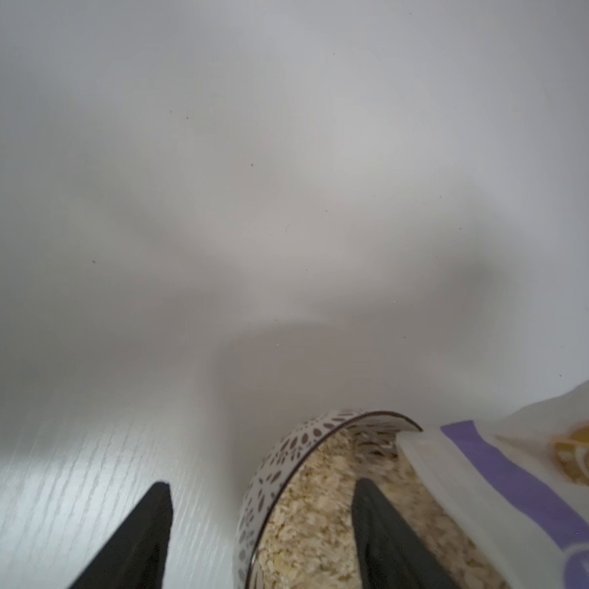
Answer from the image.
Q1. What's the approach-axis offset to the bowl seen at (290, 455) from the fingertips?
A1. about 1.1 inches

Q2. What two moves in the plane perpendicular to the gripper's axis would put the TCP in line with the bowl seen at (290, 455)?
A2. right: 0.4 inches, then down: 0.9 inches

